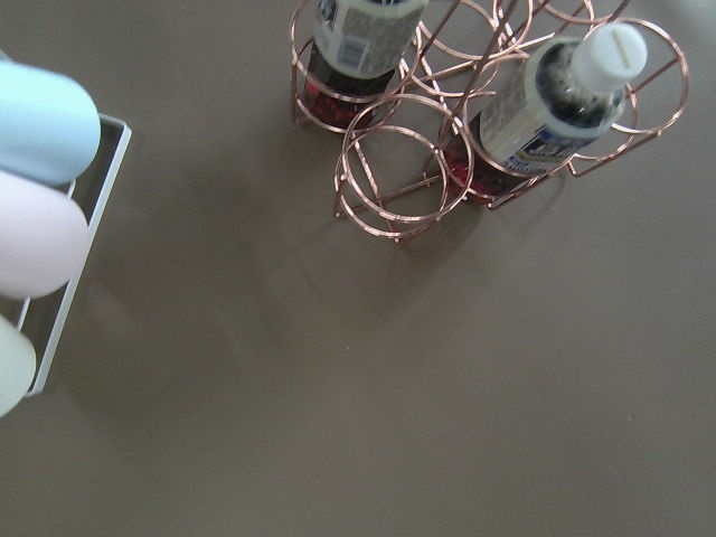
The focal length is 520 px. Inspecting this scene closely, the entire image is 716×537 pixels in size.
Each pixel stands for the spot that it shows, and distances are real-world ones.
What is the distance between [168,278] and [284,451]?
0.165 metres

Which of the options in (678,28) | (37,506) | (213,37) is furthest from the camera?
(678,28)

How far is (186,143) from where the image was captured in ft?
1.392

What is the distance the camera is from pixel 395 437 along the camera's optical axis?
1.390 ft

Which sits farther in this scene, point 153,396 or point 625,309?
point 625,309

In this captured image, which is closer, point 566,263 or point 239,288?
point 239,288

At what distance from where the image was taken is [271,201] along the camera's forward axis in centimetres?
42.9

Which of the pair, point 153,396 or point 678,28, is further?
point 678,28

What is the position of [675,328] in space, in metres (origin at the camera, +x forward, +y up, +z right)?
(0.463, -0.051, 0.282)

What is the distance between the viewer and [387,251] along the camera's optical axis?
17.21 inches

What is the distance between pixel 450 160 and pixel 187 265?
22.5 centimetres

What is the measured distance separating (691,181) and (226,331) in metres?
0.438

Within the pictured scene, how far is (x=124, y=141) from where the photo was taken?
16.23 inches

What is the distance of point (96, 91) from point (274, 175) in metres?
0.156

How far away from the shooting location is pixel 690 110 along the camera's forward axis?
487mm

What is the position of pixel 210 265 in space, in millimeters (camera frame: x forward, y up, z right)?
(418, 5, -118)

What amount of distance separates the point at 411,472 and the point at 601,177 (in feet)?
1.009

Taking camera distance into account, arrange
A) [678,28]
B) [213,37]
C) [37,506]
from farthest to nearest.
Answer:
[678,28], [213,37], [37,506]

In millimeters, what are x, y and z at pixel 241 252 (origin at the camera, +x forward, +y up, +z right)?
(422, 16, -95)

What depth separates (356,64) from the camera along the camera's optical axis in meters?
0.343

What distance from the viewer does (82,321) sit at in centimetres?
40.2

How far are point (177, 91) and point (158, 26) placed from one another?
5.8 centimetres

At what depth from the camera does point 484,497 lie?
0.428 metres
